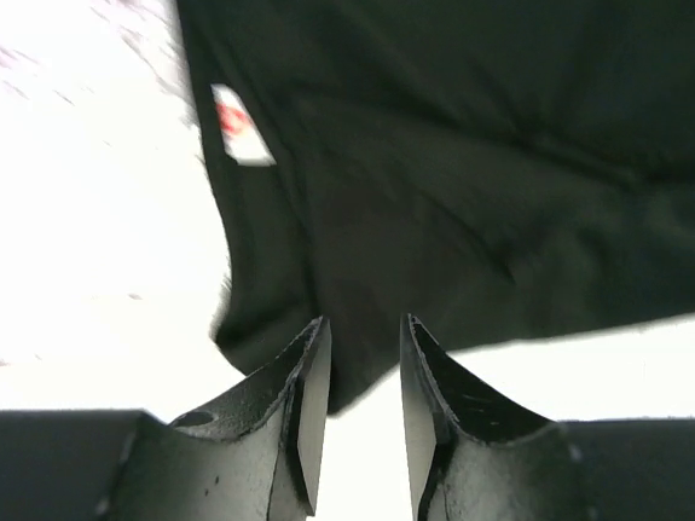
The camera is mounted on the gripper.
Is the spot at pixel (x=173, y=389) nearer the camera than the spot at pixel (x=155, y=113) is? nope
the depth at the spot at pixel (x=169, y=21) (cm)? 19.7 cm
I'd like the distance from the camera to the spot at pixel (x=600, y=131). [cm] 22.1 cm
What distance separates the spot at pixel (x=341, y=443) from the camera (cm)? 29.3 cm
Let me know whether the spot at pixel (x=580, y=319) is farther from the camera than 56 cm. nope
Find the real distance, not the image one, between the spot at pixel (x=600, y=131) and the spot at pixel (x=580, y=319). [cm] 10.6 cm
How much distance separates the camera from the spot at pixel (x=573, y=190) (cm)? 23.1 cm
